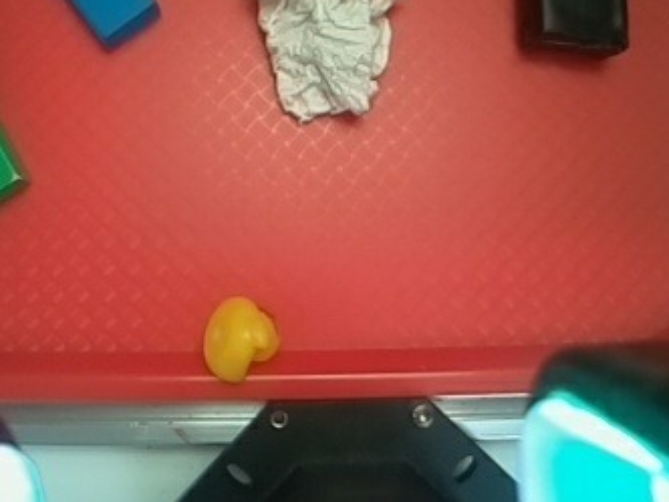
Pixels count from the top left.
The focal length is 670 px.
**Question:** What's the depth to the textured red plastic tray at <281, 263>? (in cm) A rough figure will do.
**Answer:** 29 centimetres, roughly.

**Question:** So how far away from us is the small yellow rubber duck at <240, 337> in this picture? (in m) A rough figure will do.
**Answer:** Its depth is about 0.26 metres.

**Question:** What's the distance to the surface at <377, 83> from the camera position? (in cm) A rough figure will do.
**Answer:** It's 29 centimetres away.

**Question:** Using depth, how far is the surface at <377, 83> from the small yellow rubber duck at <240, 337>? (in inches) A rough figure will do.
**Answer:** Approximately 5 inches.

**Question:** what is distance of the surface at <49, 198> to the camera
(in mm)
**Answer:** Estimated at 277 millimetres.

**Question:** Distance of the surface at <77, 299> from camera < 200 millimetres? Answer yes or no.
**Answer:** No

